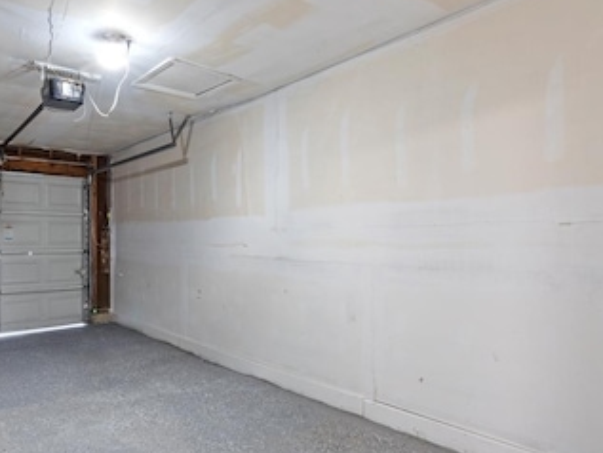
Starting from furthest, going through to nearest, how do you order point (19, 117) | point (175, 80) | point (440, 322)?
point (19, 117) > point (175, 80) > point (440, 322)

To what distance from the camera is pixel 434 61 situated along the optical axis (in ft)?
10.3

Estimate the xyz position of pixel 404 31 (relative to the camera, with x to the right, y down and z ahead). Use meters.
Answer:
(0.57, -1.18, 3.19)

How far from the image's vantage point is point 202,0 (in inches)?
100

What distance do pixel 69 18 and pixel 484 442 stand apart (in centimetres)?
336

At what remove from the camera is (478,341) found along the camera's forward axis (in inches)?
113

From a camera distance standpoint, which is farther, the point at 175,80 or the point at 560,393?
the point at 175,80

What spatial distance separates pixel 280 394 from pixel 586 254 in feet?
7.32

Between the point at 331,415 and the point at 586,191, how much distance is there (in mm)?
1998

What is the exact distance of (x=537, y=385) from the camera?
2645 millimetres

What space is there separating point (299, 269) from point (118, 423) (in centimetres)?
183

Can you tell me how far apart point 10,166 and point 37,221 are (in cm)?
81

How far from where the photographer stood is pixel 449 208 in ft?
9.93

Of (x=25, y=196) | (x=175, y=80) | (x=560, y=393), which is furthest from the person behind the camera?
(x=25, y=196)

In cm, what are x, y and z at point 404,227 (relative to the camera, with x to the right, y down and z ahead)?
(60, 3, 323)

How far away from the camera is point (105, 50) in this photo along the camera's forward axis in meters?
3.02

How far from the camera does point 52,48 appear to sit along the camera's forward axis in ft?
9.68

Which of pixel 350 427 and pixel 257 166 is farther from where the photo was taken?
pixel 257 166

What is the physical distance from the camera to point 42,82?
3476 millimetres

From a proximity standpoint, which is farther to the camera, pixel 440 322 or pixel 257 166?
pixel 257 166

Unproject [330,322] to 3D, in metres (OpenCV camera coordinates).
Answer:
(0.17, 0.75, 3.64)

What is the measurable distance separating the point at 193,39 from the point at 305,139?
1.22 m

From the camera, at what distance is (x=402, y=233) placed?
3243 mm
